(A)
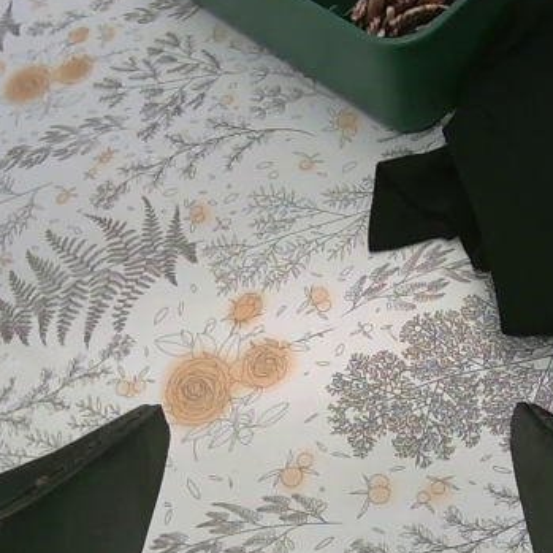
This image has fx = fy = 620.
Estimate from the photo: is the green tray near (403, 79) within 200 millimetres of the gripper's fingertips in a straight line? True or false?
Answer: false
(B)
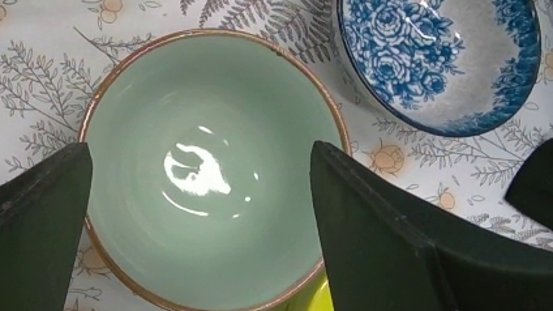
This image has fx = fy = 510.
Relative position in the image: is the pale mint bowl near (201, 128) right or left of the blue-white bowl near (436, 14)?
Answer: left
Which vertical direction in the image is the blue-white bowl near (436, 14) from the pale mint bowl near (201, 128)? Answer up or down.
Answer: up
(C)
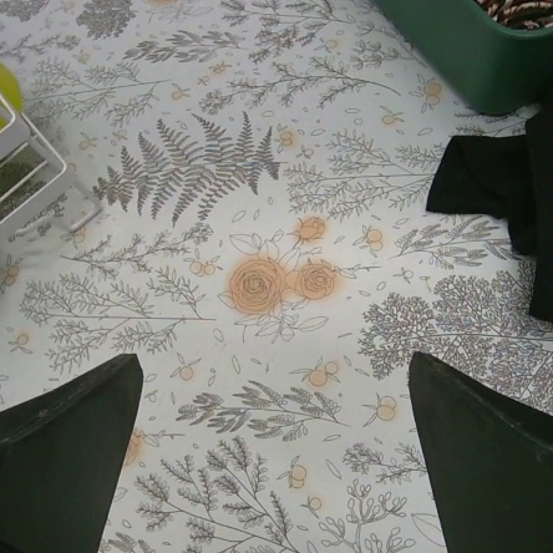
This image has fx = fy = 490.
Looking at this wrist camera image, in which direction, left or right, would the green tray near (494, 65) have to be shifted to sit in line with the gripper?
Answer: left
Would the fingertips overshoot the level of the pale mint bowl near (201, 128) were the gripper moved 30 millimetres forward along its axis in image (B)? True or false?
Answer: false
